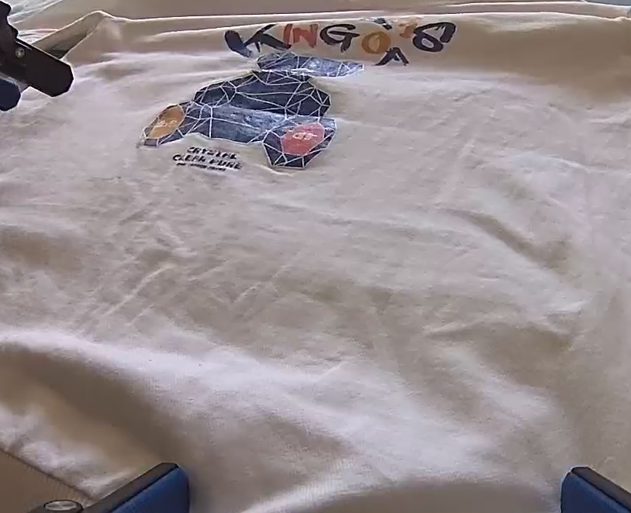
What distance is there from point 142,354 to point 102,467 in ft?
0.137

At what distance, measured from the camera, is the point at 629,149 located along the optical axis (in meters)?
0.237

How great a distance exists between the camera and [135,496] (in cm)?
10.7

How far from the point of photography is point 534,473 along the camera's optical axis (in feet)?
0.448

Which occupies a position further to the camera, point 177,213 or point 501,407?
point 177,213

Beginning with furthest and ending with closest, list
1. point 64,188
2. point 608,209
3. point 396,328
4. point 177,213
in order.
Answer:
point 64,188 → point 177,213 → point 608,209 → point 396,328

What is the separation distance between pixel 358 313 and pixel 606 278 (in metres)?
0.087

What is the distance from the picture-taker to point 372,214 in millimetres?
222

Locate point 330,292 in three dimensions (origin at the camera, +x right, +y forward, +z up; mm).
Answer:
(5, 195, -12)

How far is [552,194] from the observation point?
21.9 cm

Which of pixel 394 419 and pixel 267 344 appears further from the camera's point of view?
pixel 267 344

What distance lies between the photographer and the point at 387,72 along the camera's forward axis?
1.029 ft

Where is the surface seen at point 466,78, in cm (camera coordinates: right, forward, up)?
(7.9, 29.8, 9.9)

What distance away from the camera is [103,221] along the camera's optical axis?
242 millimetres

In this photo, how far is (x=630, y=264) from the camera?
0.607 feet

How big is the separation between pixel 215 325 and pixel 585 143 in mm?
183

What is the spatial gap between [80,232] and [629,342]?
0.719 feet

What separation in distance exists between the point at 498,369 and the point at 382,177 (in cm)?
10.4

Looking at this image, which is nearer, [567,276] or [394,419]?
[394,419]

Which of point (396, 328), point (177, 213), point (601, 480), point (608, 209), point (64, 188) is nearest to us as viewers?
point (601, 480)

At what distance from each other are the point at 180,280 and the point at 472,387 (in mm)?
111

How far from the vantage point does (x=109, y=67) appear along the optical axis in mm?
376

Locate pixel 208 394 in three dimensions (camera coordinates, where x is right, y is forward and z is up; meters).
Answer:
(-0.031, 0.163, -0.039)
